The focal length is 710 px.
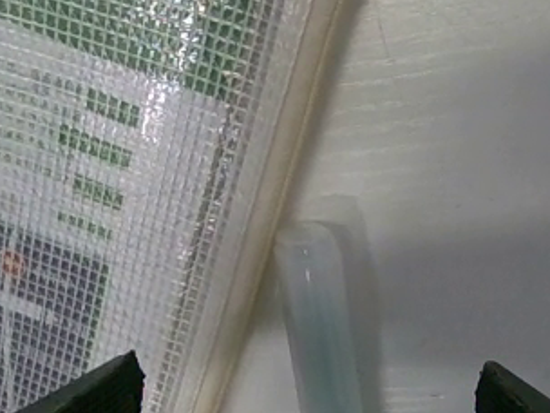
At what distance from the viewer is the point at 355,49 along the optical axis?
169 millimetres

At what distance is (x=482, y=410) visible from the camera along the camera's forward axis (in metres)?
0.137

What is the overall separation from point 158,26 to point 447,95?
0.068 m

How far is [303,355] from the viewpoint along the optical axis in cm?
17.5

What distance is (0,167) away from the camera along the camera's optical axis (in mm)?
190

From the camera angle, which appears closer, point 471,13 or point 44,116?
point 471,13

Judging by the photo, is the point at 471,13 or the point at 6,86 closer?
the point at 471,13

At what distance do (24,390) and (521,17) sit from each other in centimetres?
16.7

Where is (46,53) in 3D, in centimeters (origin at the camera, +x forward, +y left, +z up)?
(17.7, 5.4, 3.6)

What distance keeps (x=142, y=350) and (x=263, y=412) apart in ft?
0.126

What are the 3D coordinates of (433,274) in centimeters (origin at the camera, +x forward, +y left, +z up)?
(17.6, -4.0, -1.7)

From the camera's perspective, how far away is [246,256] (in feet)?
0.580

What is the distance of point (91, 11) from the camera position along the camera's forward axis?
0.171m

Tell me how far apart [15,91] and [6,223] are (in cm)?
3.6

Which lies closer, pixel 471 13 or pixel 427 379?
pixel 471 13

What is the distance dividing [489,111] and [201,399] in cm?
10.6

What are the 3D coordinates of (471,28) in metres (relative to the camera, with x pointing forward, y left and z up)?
(0.161, -0.044, 0.040)

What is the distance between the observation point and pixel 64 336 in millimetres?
200

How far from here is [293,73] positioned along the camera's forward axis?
0.161 metres

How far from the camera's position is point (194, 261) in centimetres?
18.2

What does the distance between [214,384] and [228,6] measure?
3.79 inches
